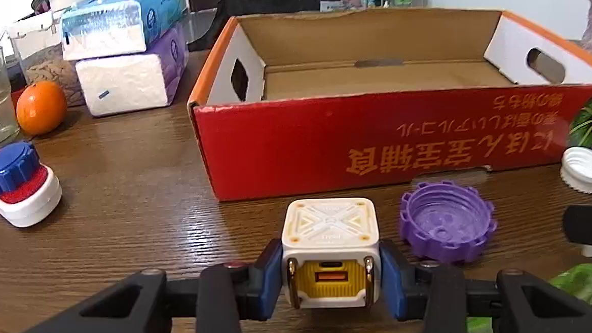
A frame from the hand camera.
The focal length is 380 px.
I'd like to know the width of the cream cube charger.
3.4 centimetres.
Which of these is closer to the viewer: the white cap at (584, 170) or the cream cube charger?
The cream cube charger.
